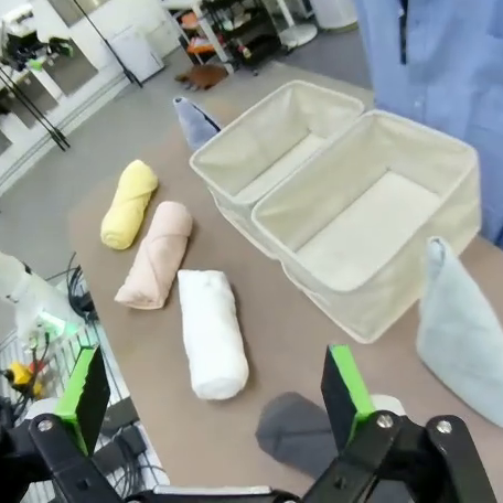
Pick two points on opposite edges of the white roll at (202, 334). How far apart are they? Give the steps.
Real span ≈ 8.5 cm
Edge pixels: (183, 338), (238, 328)
Span in pixels = √((238 - 183)² + (338 - 328)²) = 56 px
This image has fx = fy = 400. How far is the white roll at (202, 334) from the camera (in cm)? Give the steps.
Depth = focal length · real span / span in pixels = 400 · 8.5 / 56 = 60.7 cm
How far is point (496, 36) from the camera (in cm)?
36.1
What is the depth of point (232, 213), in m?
0.716
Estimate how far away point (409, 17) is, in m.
0.464
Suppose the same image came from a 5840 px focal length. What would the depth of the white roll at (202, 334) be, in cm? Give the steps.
Depth = focal length · real span / span in pixels = 5840 · 8.5 / 56 = 886.4 cm
